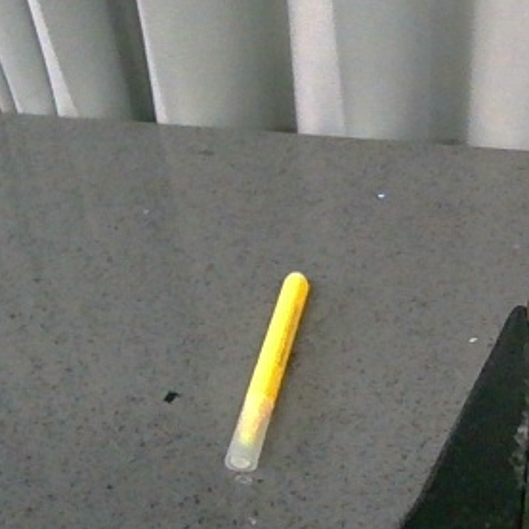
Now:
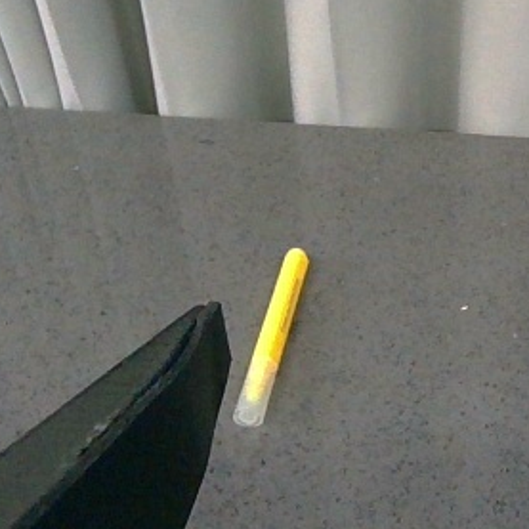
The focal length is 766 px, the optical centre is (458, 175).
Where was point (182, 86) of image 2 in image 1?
[181, 94]
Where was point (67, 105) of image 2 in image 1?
[62, 112]
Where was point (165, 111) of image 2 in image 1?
[163, 119]
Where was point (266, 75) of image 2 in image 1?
[269, 83]
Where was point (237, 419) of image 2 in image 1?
[229, 462]
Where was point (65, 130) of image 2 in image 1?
[59, 139]
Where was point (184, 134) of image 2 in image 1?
[182, 144]
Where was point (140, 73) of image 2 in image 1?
[138, 79]
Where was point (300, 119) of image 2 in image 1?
[303, 129]
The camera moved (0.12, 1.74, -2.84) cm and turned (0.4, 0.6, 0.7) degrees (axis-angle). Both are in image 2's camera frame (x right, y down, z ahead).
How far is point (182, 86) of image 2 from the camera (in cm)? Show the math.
In image 1: (181, 94)
Lens distortion: small
With the camera's turn undone = (181, 94) rotated by (-0.4, -0.6, -0.7) degrees = (171, 103)
Disparity in y = 103 - 86 = 17 px
Pixels from centre = 103 - 175 = -72 px
Depth = (focal length * move down - pixels from centre * move ahead) / disparity = (766 * 1.74 - (-72) * (-2.84)) / 17 = (1332.84 - 204.48) / 17 = 1128.36 / 17 = 66.4 cm
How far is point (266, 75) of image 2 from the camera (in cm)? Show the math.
In image 1: (269, 83)
Lens distortion: small
With the camera's turn undone = (269, 83) rotated by (-0.4, -0.6, -0.7) degrees = (260, 91)
Disparity in y = 91 - 75 = 16 px
Pixels from centre = 91 - 175 = -84 px
Depth = (focal length * move down - pixels from centre * move ahead) / disparity = (766 * 1.74 - (-84) * (-2.84)) / 16 = (1332.84 - 238.56) / 16 = 1094.28 / 16 = 68.4 cm
